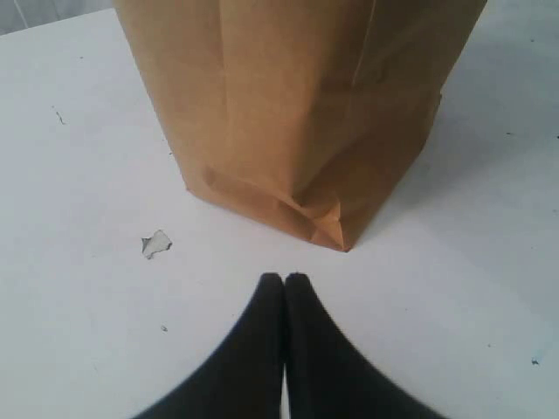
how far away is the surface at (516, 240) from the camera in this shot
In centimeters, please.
25.9 centimeters, roughly.
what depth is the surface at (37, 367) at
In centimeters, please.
Around 21.5 centimeters.
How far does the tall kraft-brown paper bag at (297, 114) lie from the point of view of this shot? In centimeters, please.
Somewhere near 20.5 centimeters.
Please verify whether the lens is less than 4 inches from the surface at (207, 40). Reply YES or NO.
NO
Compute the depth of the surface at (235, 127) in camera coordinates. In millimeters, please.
Roughly 230 millimeters.
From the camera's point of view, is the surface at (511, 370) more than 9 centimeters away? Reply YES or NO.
YES
